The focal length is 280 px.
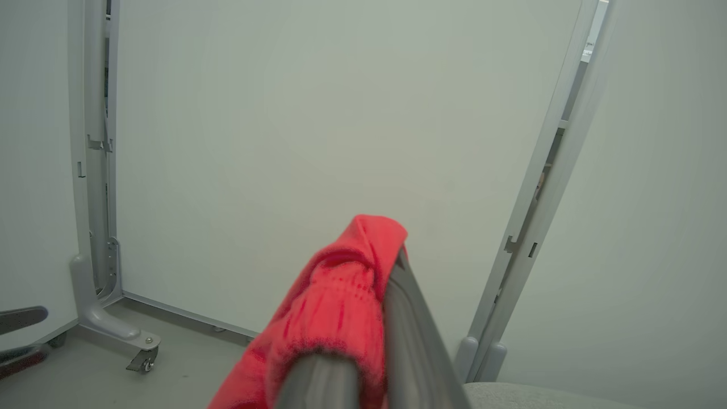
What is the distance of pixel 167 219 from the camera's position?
0.712 m

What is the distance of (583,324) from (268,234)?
76.7 centimetres

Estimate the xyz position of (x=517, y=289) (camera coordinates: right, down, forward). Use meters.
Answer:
(0.345, 0.142, 0.624)

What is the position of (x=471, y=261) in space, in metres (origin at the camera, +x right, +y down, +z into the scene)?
(0.239, 0.079, 0.626)

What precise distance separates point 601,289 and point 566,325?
0.110 metres

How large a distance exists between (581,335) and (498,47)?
0.651 metres

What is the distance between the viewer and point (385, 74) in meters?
0.549

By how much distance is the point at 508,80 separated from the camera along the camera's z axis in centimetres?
52.0

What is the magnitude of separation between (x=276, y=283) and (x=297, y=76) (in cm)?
49.1

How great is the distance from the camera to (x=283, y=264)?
69.7 centimetres

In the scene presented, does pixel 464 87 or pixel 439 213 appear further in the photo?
pixel 439 213

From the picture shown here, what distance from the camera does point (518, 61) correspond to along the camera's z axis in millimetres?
508

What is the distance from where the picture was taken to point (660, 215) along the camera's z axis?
53.5 centimetres

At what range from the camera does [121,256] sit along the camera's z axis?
76.7 cm

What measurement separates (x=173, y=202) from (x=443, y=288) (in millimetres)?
709

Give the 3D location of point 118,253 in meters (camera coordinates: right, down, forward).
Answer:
(-0.703, 0.077, 0.762)

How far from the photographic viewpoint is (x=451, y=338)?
678mm

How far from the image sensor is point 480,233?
60.7cm

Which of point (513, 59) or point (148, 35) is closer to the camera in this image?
point (513, 59)

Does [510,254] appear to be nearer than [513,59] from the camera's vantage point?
No

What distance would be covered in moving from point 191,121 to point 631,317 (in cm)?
110.0
